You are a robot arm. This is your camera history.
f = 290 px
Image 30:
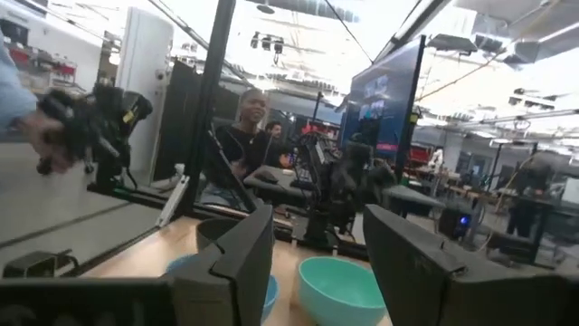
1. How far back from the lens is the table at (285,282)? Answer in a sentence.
It's about 0.56 m away.
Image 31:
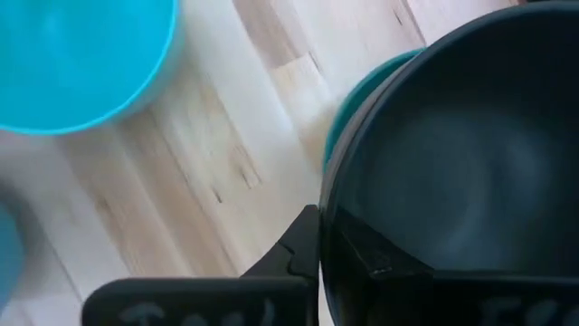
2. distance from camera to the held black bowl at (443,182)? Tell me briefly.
About 0.13 m.
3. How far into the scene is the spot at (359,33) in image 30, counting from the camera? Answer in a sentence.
I'd say 3.15 m.
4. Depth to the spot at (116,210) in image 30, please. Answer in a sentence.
That's 0.74 m.
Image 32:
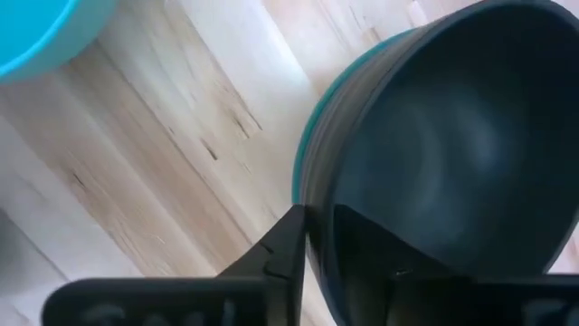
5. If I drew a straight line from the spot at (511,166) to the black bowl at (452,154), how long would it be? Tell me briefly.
Straight line: 0.03 m.
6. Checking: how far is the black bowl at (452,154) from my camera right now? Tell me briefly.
Roughly 0.15 m.
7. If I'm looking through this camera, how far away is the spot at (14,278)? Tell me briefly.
Approximately 0.20 m.
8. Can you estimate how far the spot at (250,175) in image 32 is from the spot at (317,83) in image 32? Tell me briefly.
About 0.08 m.
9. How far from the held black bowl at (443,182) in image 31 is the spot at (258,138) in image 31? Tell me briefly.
Best guess: 0.15 m.
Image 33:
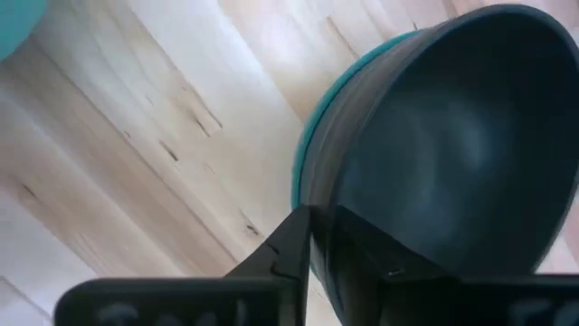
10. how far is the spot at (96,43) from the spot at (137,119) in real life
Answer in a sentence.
I'd say 0.05 m.
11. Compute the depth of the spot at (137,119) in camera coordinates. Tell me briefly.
Somewhere near 0.18 m.
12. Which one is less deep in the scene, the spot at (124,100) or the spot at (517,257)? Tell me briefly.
The spot at (517,257), by the look of it.
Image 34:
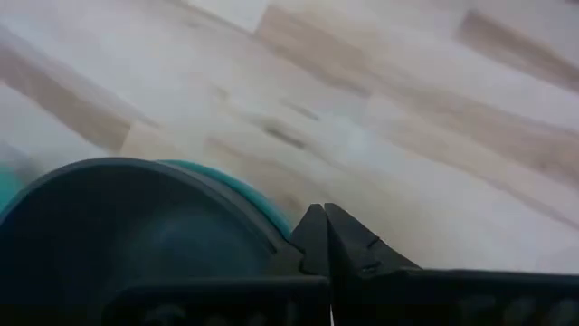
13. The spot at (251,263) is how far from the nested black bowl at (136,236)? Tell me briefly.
Somewhere around 0.07 m.
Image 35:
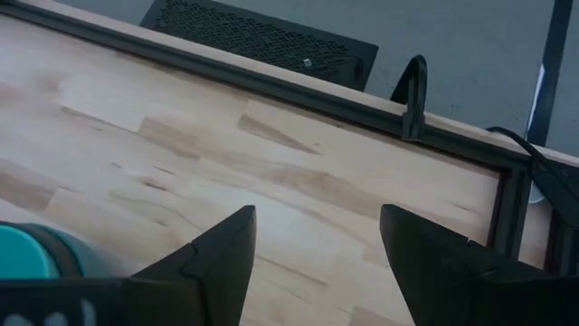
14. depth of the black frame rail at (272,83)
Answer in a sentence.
The black frame rail at (272,83) sits about 0.35 m away.
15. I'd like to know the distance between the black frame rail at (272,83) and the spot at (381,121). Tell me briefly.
Around 0.14 m, point to point.
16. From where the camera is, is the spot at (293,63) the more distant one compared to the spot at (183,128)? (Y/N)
Y
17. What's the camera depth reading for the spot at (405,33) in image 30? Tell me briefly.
About 2.65 m.
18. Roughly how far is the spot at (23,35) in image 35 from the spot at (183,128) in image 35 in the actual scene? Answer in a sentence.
They're about 0.29 m apart.
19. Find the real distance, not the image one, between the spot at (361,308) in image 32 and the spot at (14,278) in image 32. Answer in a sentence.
The distance is about 0.25 m.
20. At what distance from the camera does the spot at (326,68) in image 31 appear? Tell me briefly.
0.24 m, roughly.
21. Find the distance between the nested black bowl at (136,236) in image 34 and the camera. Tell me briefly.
Looks like 0.16 m.
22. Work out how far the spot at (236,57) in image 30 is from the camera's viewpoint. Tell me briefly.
Somewhere near 4.14 m.
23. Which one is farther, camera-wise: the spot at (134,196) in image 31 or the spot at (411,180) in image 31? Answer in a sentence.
The spot at (134,196) in image 31 sits farther back.
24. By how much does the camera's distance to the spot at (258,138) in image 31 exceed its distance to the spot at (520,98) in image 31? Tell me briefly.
About 0.12 m.
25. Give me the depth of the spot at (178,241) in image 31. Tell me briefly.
About 0.24 m.
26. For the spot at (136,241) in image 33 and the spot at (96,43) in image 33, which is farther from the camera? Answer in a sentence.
The spot at (136,241) in image 33 is further.
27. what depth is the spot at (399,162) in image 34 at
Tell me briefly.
Close to 0.18 m.
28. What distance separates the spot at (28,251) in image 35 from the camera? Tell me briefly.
Maybe 0.21 m.
